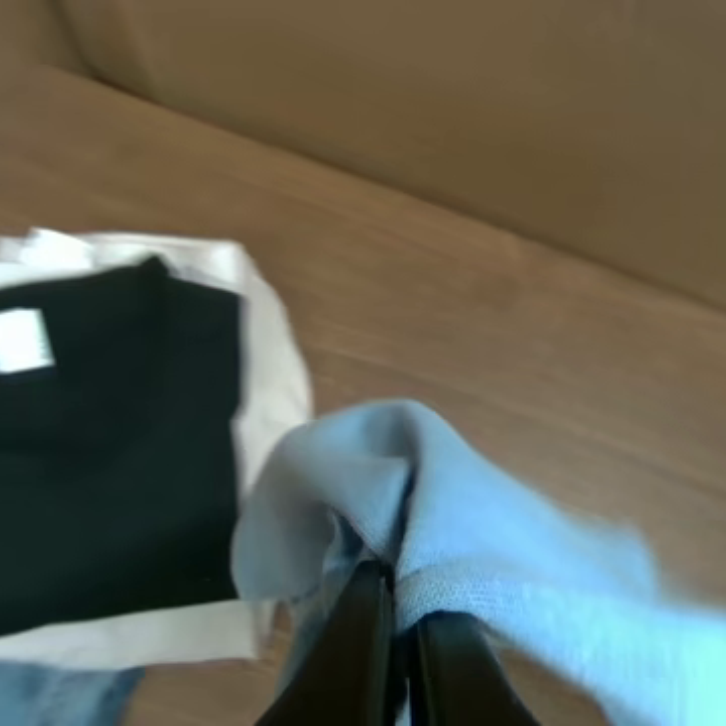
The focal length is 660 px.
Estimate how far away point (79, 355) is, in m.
0.39
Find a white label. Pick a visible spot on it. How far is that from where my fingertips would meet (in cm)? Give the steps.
Where the fingertips would meet: pixel (398, 596), depth ~ 9.5 cm
White label: pixel (15, 351), depth ~ 37.5 cm
Forward = object depth - fingertip depth = 37.5 - 9.5 = 28.0 cm
Right of the fingertips ~ -22.4 cm
Down from the fingertips ~ -4.1 cm
Distance = sqrt(forward**2 + right**2 + down**2) = sqrt(28.0**2 + (-22.4)**2 + (-4.1)**2) = 36.1 cm
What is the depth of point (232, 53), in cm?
54.2
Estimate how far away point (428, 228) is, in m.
0.59
